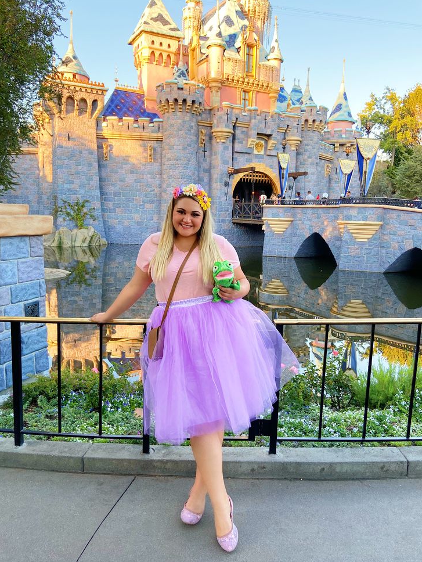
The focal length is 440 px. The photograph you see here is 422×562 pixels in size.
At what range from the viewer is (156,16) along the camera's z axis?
26.7 meters

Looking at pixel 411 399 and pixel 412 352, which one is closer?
pixel 411 399

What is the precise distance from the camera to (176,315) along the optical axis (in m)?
1.88

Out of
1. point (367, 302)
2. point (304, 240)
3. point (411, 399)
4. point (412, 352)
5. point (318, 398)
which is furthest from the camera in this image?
point (304, 240)

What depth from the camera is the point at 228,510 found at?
179cm

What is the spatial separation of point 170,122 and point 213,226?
71.2 ft

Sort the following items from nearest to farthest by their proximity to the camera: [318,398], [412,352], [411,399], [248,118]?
1. [411,399]
2. [318,398]
3. [412,352]
4. [248,118]

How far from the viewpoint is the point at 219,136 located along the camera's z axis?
2290cm

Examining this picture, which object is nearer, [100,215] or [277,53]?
[100,215]

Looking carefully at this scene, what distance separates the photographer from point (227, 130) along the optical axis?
22.8 meters

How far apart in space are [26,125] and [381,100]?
34.3 m

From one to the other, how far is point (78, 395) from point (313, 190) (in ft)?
81.7

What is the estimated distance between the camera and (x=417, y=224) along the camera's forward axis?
14748 millimetres

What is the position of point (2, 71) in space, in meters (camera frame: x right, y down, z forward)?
(-3.38, -3.39, 7.14)

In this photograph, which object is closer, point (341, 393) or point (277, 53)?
point (341, 393)

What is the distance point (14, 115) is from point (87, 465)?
24.6 ft

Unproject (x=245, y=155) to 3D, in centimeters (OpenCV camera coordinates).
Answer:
(189, -678, 2387)

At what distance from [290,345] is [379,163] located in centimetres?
3739

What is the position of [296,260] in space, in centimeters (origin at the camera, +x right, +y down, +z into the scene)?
(380, -89, 1957)

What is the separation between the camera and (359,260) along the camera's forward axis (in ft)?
53.4

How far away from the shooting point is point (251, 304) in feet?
7.06

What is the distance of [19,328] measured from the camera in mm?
2404

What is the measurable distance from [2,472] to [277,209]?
17.9 meters
